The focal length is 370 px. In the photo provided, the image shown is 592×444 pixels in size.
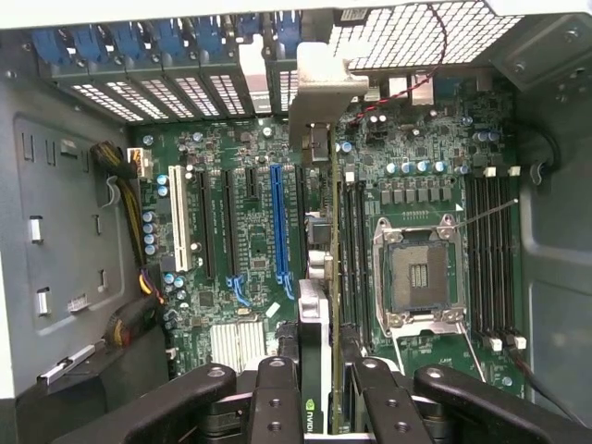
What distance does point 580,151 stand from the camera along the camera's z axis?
24.9cm

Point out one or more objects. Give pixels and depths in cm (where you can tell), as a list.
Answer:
- gpu (319,277)
- processor socket (418,272): 31.4 cm
- green motherboard (231,167): 30.9 cm

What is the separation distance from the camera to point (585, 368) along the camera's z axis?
0.257 metres

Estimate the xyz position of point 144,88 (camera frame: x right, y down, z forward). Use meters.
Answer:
(-0.093, -0.085, 0.223)

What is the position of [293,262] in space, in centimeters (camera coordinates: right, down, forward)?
(-0.1, 3.0, 31.0)

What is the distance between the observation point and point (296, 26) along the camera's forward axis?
0.184 m

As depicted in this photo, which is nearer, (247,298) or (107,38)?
(107,38)

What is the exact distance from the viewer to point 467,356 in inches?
12.47

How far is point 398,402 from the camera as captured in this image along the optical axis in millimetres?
84

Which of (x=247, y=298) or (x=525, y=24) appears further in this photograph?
(x=247, y=298)

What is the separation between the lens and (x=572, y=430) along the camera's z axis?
0.246 feet

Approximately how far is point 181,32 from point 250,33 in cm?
3.6

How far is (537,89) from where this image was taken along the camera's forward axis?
0.909 feet

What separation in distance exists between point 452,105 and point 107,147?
274 mm

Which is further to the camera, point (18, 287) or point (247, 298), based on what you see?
point (247, 298)

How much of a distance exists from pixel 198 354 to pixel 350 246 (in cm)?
16.0

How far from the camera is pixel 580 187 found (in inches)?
9.92

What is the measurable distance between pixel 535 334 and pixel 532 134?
6.61 inches
